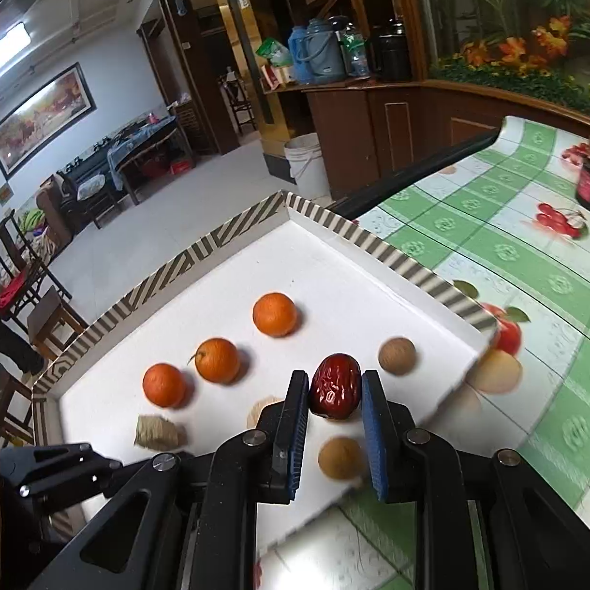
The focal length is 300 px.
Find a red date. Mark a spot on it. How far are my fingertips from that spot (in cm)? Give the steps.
Where the fingertips would meet: pixel (331, 387), depth ≈ 12.9 cm
Red date: pixel (335, 387), depth ≈ 11.1 cm
Ahead = object depth - fingertip depth = 11.1 - 12.9 = -1.8 cm
Right of the fingertips ≈ 0.1 cm
Down from the fingertips ≈ -0.5 cm
Total distance = sqrt(ahead^2 + right^2 + down^2) = sqrt((-1.8)^2 + 0.1^2 + (-0.5)^2) = 1.9 cm
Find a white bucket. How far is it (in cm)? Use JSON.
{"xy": [305, 162], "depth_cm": 167.8}
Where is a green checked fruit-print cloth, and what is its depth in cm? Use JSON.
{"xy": [568, 348], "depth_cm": 16.2}
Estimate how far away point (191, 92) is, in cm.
252.2
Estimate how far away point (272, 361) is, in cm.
20.0
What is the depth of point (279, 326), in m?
0.199
